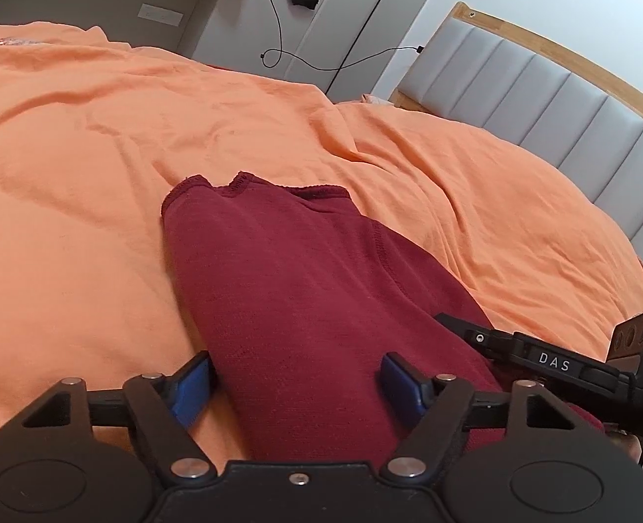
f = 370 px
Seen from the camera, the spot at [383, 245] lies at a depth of 10.7in.
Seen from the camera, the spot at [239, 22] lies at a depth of 54.4in.
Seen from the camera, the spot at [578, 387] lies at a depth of 6.6in.
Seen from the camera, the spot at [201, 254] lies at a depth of 6.8in.
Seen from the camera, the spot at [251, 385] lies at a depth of 5.2in.
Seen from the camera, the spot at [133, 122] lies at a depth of 11.1in.
